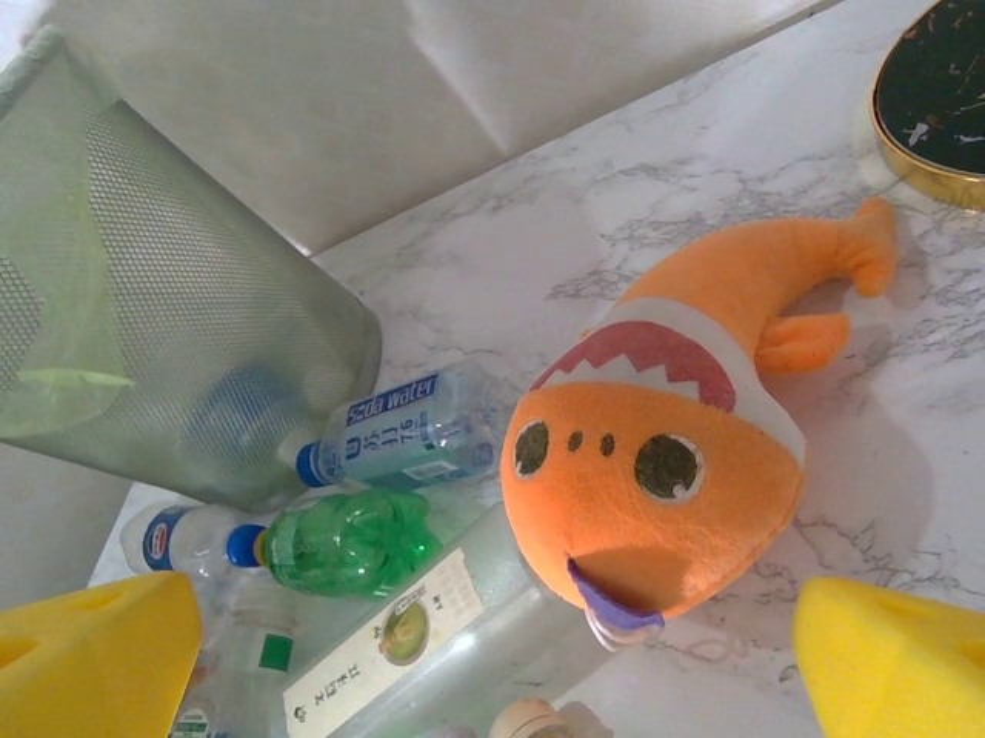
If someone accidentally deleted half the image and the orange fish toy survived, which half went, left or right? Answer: Left
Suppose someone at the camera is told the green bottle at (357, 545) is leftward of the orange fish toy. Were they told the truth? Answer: Yes
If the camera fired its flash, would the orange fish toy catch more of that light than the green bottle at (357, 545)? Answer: Yes
